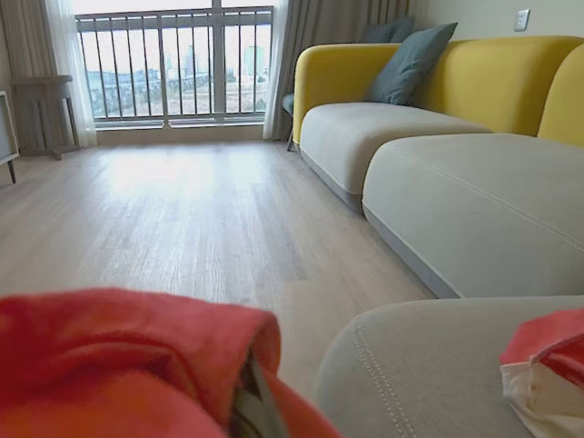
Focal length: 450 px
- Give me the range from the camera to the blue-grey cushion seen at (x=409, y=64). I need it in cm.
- 254.9 cm.
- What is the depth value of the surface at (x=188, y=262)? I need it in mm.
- 1498 mm.
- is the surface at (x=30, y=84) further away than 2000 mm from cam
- Yep.
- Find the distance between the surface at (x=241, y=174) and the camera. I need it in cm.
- 264.1 cm.
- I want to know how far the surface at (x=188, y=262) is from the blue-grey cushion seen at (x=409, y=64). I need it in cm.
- 169.7 cm.
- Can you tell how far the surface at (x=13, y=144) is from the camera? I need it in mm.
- 2391 mm.
